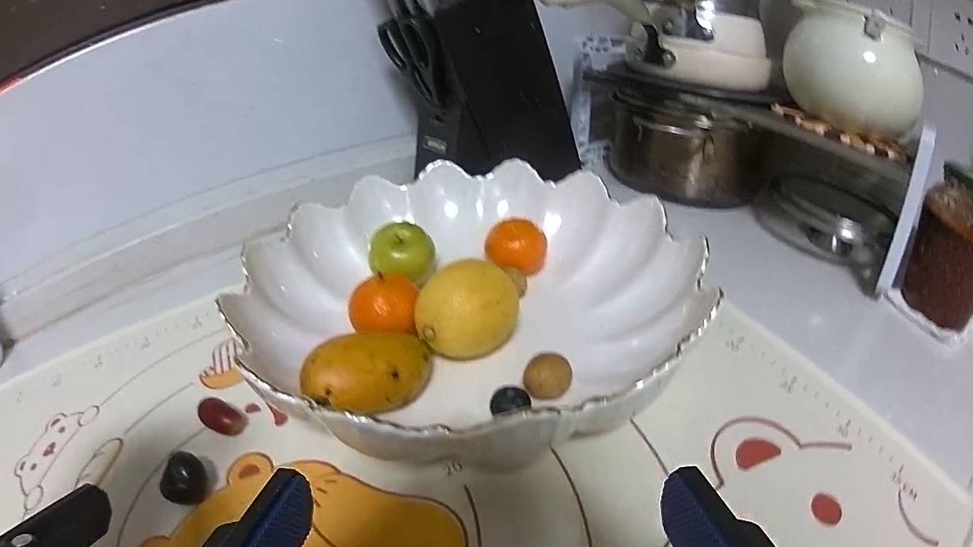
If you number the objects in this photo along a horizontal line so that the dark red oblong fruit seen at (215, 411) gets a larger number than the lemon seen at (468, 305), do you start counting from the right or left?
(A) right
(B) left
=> (A) right
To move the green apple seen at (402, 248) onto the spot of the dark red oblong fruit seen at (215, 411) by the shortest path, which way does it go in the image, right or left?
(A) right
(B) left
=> (B) left
